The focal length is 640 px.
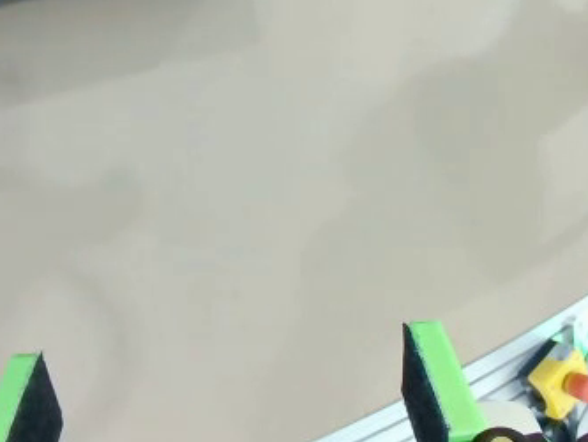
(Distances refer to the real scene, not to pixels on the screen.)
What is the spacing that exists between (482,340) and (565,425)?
0.381 metres

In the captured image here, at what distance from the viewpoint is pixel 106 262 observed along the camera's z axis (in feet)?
1.460

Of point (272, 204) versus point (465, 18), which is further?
point (465, 18)

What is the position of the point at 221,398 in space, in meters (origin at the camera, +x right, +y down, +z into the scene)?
(-0.055, 0.142, 0.498)

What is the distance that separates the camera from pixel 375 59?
518 mm

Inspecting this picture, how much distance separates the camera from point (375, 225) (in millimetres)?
537

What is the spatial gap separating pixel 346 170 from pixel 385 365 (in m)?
0.178

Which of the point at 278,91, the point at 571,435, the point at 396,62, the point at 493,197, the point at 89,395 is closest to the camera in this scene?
the point at 89,395

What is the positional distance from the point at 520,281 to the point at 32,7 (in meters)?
0.509

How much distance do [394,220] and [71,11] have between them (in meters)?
0.311

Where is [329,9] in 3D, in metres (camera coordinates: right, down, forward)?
(0.031, -0.168, 0.495)

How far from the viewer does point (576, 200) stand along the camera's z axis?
64.6 cm

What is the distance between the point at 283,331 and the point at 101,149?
20.4 centimetres

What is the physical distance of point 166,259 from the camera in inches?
18.28

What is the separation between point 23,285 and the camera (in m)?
0.421

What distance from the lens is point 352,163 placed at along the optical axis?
521 mm

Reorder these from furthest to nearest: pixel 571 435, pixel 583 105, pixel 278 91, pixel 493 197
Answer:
pixel 571 435
pixel 583 105
pixel 493 197
pixel 278 91

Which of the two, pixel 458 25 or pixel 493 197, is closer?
pixel 458 25

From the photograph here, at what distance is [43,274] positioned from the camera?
0.427m

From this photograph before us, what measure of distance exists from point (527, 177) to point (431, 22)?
18.4cm

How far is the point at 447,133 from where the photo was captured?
1.833 feet

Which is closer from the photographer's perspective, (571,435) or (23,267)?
(23,267)

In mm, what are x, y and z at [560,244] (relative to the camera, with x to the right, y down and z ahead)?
(283, 28, 643)
